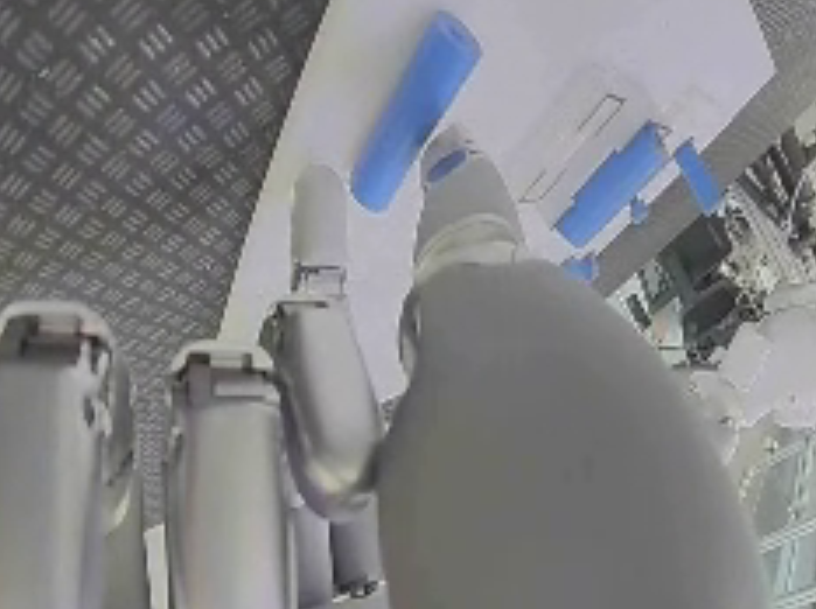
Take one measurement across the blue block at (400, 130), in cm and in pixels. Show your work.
Real span: about 4.8 cm
Opposite edges: (359, 200), (464, 26)
Apparent span = sqrt((464 - 359)^2 + (200 - 26)^2) = 203 px
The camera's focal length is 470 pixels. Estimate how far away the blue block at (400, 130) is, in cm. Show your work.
Depth = focal length * real span / apparent span = 470 * 4.8 / 203 = 11.1 cm
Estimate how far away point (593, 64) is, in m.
0.163
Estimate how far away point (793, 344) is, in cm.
33.9
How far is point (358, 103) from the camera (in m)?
0.121
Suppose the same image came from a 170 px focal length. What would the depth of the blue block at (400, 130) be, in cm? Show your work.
Depth = focal length * real span / apparent span = 170 * 4.8 / 203 = 4.0 cm
